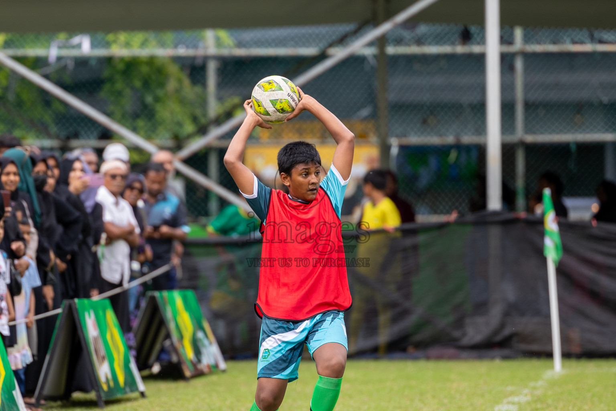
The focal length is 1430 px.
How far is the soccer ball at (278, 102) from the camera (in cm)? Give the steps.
Endpoints: (251, 98), (299, 98)
True span ≈ 30.1 cm
Span in pixels = 299 - 251 = 48 px
Depth = focal length * true span / span in pixels = 1430 * 30.1 / 48 = 896.7 cm
